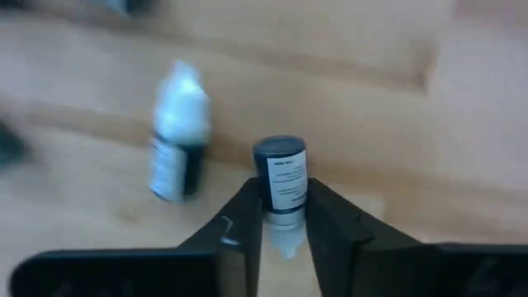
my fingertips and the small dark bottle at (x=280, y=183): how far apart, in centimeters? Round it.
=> 2
